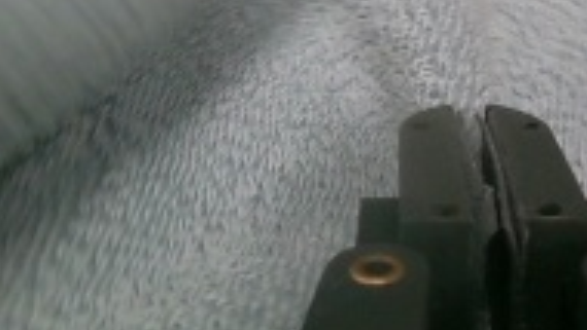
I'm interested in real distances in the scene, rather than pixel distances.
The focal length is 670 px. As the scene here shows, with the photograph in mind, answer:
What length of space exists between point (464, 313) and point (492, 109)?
45mm

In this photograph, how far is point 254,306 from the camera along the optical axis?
10.2 centimetres

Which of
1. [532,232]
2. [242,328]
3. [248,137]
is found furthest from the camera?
[248,137]

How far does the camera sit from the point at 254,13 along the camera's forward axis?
153mm

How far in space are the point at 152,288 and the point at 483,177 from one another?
54 millimetres

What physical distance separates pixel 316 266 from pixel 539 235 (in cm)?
3.9

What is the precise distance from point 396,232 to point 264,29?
7.5 centimetres

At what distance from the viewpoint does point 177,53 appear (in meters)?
0.146

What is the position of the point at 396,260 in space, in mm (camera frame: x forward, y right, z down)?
(75, 12, 11)

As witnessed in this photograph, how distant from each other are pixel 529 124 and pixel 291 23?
0.064 m

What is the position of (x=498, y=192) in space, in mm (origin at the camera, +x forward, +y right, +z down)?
(91, 29, 4)

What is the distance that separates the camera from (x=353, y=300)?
70mm

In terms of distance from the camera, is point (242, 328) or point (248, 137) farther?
point (248, 137)

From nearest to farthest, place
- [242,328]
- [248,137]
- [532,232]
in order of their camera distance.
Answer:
[532,232]
[242,328]
[248,137]

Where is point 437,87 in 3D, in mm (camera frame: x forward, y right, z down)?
(131, 29, -15)

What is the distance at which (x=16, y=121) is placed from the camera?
120 millimetres

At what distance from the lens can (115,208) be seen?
0.387ft

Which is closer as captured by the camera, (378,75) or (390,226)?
(390,226)

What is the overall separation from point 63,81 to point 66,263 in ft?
0.109

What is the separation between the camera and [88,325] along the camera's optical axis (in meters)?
0.103

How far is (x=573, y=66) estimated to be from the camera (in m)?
0.137

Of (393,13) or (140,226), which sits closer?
(140,226)

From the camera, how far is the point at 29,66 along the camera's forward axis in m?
0.137
